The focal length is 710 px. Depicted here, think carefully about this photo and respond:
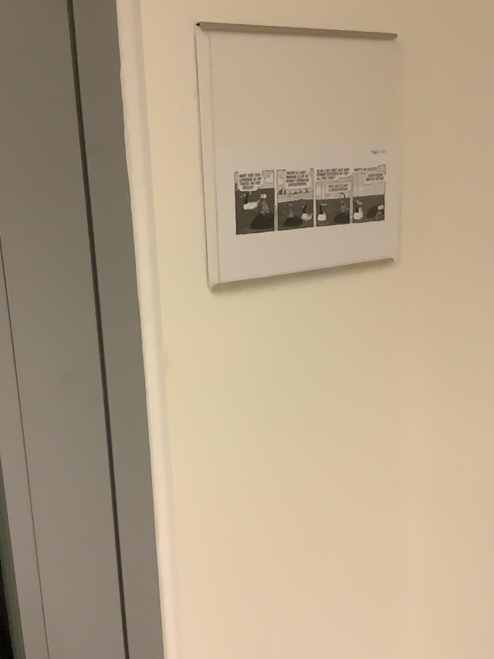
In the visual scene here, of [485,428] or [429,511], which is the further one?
[429,511]

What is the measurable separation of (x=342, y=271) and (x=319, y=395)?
0.12 m

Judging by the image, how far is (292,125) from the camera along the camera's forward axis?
2.09 feet

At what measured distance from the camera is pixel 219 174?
0.61m

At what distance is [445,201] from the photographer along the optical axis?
711 mm

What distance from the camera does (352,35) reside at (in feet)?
2.15

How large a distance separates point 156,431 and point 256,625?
0.80ft

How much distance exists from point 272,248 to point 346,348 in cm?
14

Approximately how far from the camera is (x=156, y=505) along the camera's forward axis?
0.66 metres

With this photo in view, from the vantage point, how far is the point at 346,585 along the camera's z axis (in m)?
0.79

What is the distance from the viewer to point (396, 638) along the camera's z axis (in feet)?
2.78

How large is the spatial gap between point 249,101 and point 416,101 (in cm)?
20

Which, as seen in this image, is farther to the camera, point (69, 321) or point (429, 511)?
point (429, 511)

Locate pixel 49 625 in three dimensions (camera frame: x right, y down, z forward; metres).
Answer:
(-0.17, 0.26, 0.62)

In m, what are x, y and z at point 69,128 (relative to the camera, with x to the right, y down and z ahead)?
(-0.14, -0.16, 0.56)

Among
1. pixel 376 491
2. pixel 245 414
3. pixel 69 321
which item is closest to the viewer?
pixel 69 321

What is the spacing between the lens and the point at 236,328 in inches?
25.5

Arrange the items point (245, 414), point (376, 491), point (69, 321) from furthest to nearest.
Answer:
1. point (376, 491)
2. point (245, 414)
3. point (69, 321)

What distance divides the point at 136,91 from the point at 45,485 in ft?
1.09

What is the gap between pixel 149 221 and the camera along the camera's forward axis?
1.93 ft

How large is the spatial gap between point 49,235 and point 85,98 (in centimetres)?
11

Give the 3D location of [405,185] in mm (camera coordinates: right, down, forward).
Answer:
(162, -147, 733)
